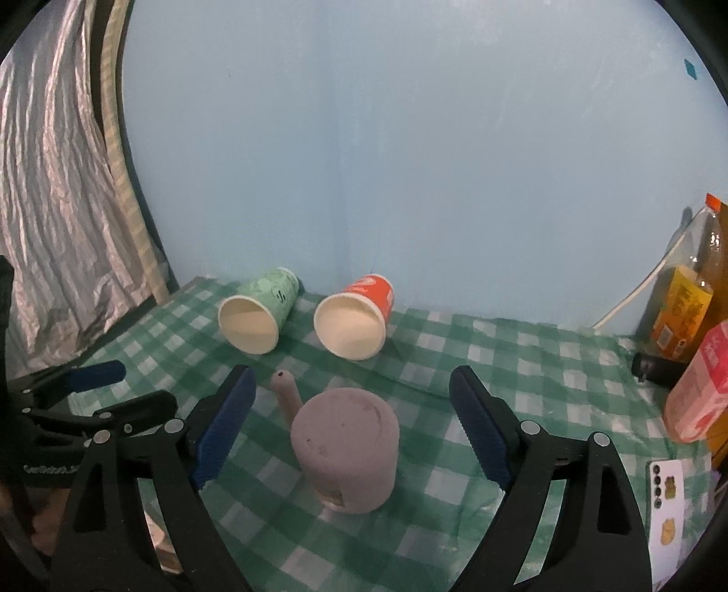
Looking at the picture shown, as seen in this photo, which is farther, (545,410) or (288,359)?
(288,359)

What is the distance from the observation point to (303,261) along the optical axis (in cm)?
45.7

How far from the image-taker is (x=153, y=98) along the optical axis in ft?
1.225

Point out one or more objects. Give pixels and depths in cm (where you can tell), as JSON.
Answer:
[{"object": "phone", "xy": [667, 501]}, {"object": "green checked tablecloth", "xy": [523, 364], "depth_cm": 29.8}, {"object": "silver curtain", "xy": [50, 214]}, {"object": "pink packet", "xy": [701, 396]}, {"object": "yellow carton", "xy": [680, 309]}, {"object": "pink cup", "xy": [346, 448], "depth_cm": 14.5}]

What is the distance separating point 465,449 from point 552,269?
26.2 centimetres

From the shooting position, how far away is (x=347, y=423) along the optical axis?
0.160m

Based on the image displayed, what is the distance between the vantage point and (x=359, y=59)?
0.855 ft

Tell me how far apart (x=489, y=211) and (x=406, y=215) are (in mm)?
111

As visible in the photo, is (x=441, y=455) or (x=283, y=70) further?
(x=283, y=70)

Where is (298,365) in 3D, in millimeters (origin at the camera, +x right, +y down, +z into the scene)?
(-67, 85, 334)

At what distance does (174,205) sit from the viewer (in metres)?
0.505

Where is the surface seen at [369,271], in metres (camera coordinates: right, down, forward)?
(0.025, -0.038, 0.423)

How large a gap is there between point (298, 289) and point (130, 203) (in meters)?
0.480

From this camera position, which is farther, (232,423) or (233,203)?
(233,203)

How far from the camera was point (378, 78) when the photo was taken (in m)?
0.269

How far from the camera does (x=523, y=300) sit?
1.158ft

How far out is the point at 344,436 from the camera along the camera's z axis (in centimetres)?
15.3

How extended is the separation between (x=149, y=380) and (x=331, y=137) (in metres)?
0.421
